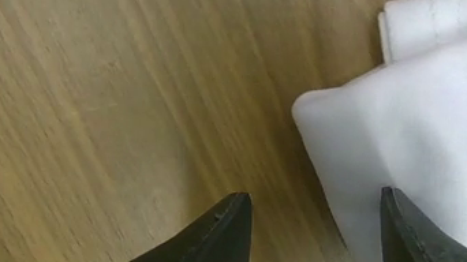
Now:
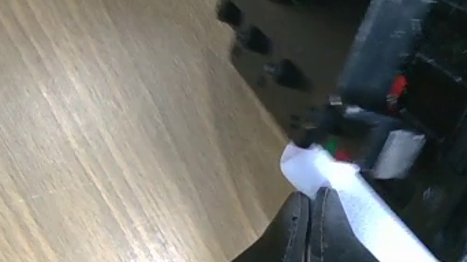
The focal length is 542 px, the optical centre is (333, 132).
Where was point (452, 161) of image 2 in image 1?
moved
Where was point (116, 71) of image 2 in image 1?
out of view
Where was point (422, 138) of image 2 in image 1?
moved
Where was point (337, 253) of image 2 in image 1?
on the gripper
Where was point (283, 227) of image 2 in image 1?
on the gripper
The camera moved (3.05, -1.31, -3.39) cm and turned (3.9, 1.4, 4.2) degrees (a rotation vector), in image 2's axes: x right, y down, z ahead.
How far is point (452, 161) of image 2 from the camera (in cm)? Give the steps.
In image 1: it moved, so can't triangulate
Estimated depth ≈ 9.1 cm
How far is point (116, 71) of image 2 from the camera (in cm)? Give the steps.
In image 1: out of view, so can't triangulate
Estimated depth ≈ 18.3 cm
